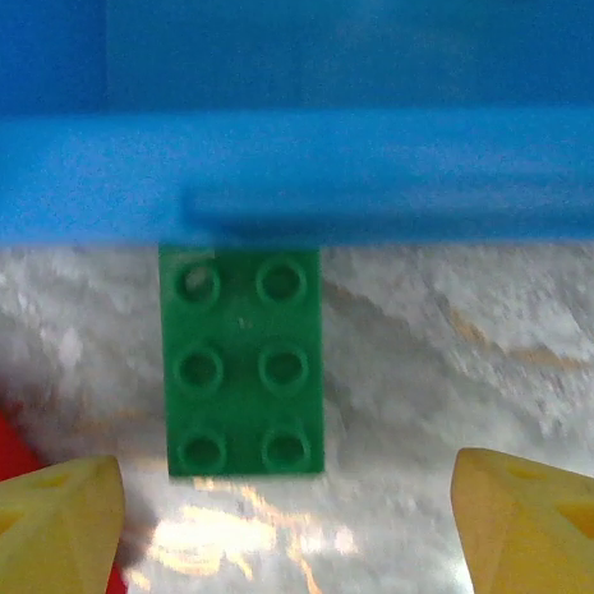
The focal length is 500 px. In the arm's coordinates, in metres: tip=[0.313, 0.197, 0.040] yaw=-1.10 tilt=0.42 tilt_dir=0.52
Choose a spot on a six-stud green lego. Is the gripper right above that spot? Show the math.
Six-stud green lego: at (243, 360)
Where the gripper would land: (288, 469)
Offset right in the picture ~ -0.008 m
Offset up in the picture ~ 0.022 m
Picture right, in the arm's axes = (cos(yaw), sin(yaw)) = (cos(-1.10), sin(-1.10)) = (0.454, -0.891)
Picture up, in the arm's axes = (-sin(yaw), cos(yaw)) = (0.891, 0.454)
Move = offset right * picture right + offset up * picture up = -0.008 * (0.454, -0.891) + 0.022 * (0.891, 0.454) = (0.016, 0.017) m
Target = tip + move = (0.313, 0.197) + (0.016, 0.017) = (0.329, 0.214) m
Distance to move = sqrt(0.016**2 + 0.017**2) = 0.023 m
Lined up (within 0.02 m)? 0.023 >= 0.02, so no
